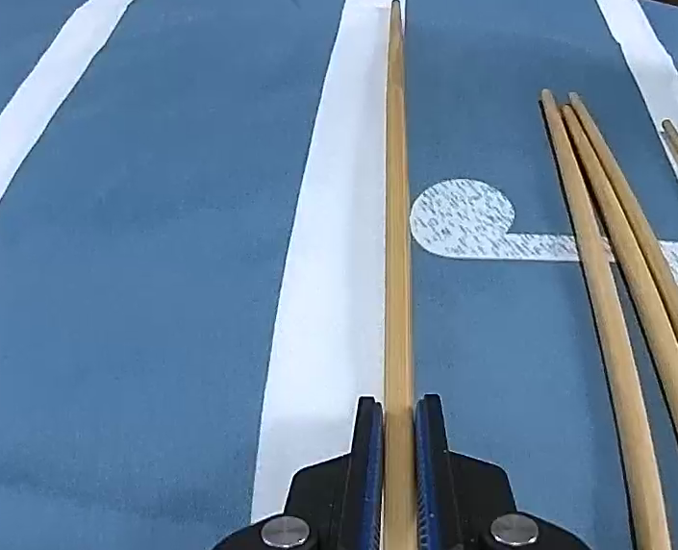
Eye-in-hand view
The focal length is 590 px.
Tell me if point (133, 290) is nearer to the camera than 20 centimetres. yes
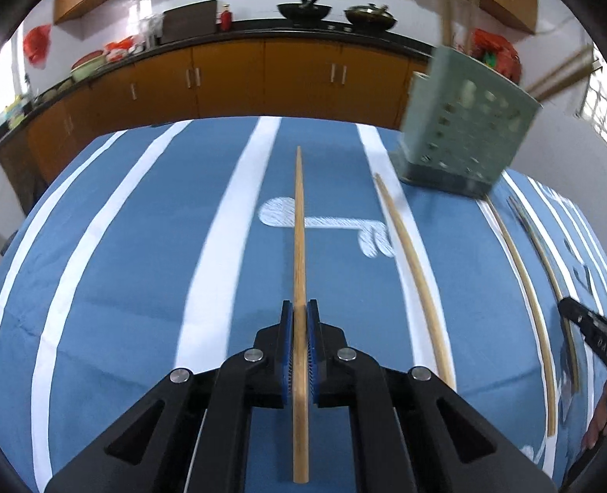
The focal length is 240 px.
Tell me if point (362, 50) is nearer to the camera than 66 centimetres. no
